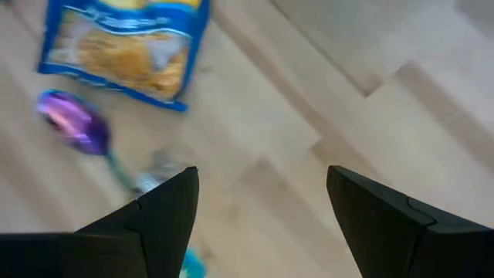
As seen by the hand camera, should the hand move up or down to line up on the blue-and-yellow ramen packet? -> up
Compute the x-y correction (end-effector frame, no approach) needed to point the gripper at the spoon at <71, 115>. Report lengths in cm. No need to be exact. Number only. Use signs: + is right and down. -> -16, 0
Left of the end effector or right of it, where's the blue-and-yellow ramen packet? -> left
